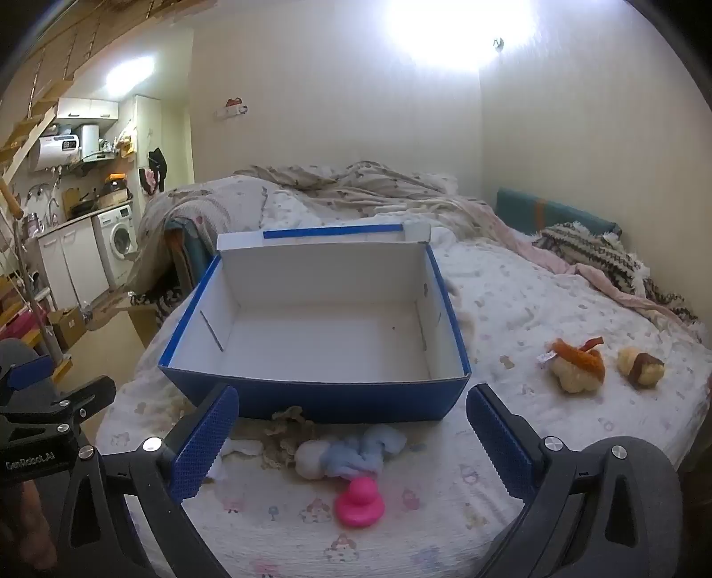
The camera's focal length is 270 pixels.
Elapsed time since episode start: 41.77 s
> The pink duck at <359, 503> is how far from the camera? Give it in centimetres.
20.1cm
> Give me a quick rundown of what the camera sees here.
Two black gripper arms with blue textured pads are in the foreground, over a bed with an open, empty box and a few small toys on it. Behind the bed are plain pale walls, with a wooden staircase and a kitchen area with a washing machine off to the left.
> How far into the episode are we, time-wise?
41.77 s
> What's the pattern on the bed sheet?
It's a pale sheet printed with small, scattered cartoon-like figures.
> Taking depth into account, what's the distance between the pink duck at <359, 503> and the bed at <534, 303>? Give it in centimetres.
58.2cm
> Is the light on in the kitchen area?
Yes, it's on.
